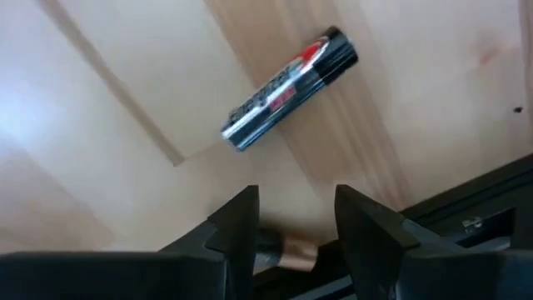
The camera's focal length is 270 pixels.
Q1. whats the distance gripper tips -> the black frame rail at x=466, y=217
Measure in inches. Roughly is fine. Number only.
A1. 3

